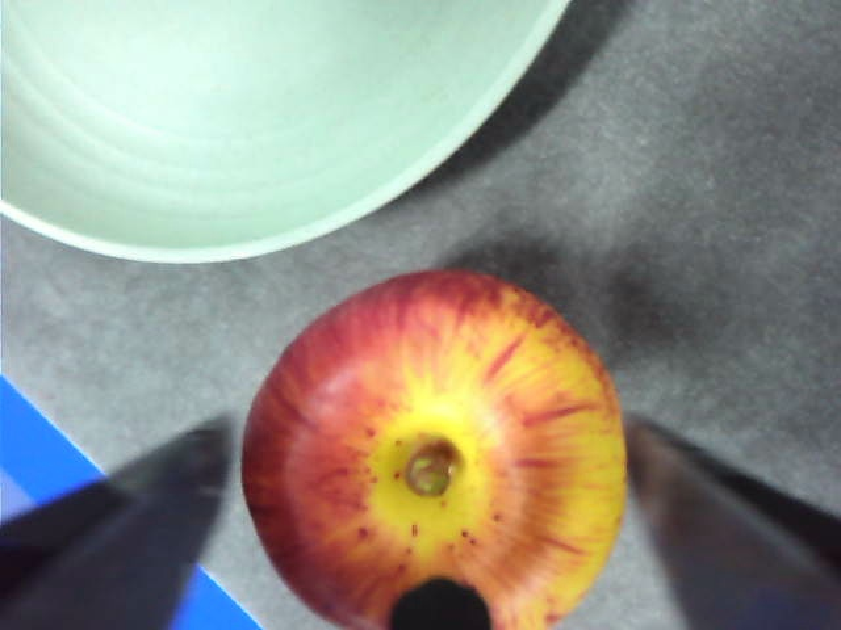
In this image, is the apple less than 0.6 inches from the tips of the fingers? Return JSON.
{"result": false}

